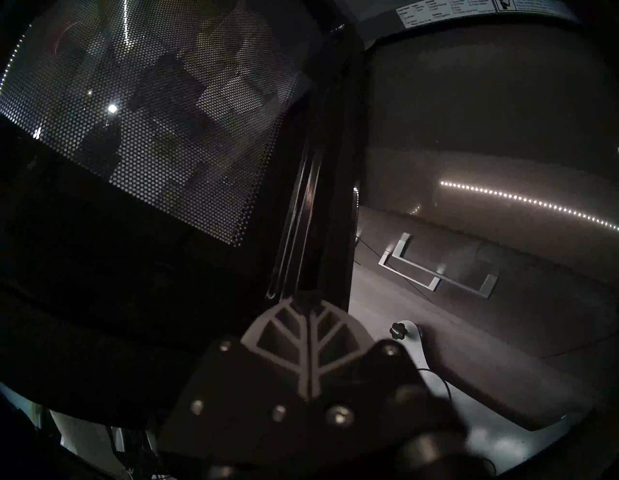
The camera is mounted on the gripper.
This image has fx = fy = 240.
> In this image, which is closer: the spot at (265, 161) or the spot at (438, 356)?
The spot at (265, 161)
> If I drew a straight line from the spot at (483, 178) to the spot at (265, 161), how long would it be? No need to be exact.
148 millimeters
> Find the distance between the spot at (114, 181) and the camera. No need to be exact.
109 millimeters
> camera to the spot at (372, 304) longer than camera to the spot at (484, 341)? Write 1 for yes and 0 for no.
1
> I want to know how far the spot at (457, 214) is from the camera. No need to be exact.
138 millimeters
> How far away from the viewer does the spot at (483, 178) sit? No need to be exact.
135 millimeters
